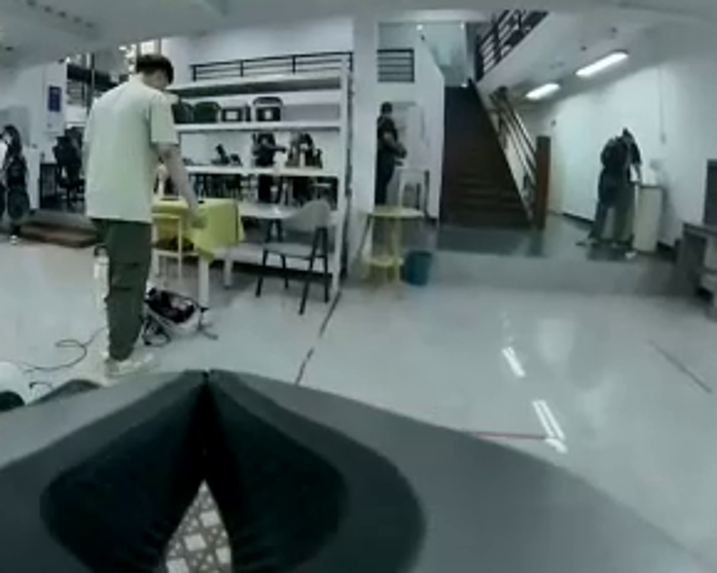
The spot at (452, 368) — depth? I need it in m.
Answer: About 2.25 metres.
How far into the scene is the spot at (507, 368), counting from the camera? I need it in m.
Answer: About 2.30 metres.
The spot at (529, 363) nearer to the lens than the spot at (363, 105)?
Answer: Yes.
